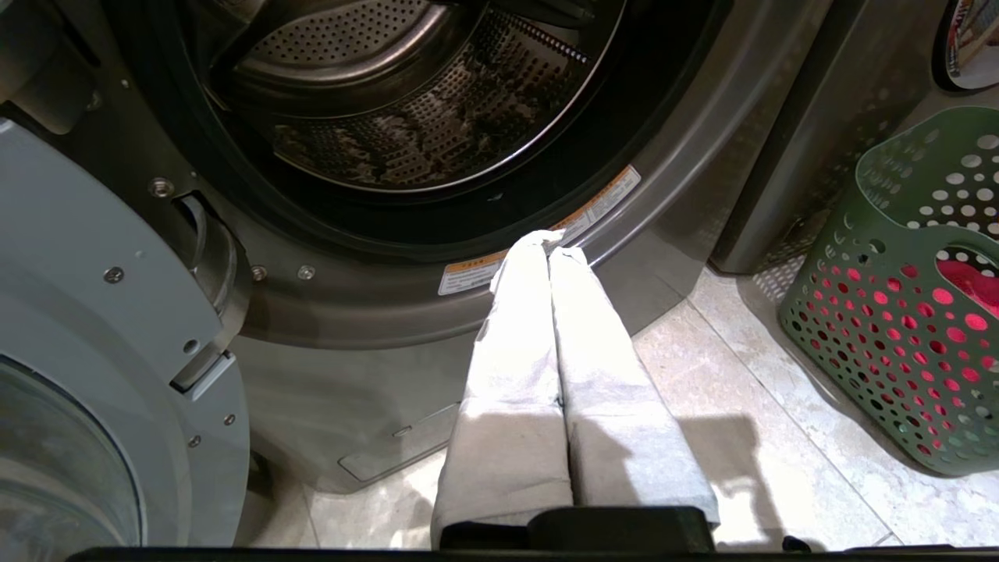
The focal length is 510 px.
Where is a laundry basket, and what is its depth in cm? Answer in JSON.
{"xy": [890, 309], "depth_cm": 61.1}
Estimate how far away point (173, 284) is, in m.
0.233
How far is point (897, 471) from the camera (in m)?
0.689
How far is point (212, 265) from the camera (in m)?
0.285
